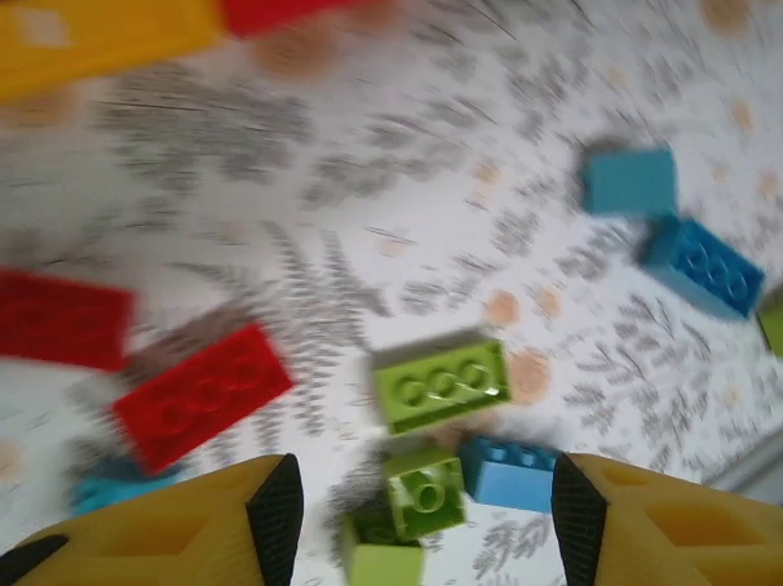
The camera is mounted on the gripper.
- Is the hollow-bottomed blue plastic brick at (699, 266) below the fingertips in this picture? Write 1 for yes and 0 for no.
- 0.
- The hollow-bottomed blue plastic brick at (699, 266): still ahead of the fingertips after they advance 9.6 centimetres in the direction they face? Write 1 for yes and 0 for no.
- 1
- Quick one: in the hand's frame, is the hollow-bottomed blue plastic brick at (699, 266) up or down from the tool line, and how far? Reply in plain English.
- Move the gripper 3.3 centimetres down.
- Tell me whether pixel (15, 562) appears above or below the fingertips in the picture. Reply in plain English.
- Pixel (15, 562) appears below the fingertips in the picture.
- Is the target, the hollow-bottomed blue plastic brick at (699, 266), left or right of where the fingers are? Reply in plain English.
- Right!
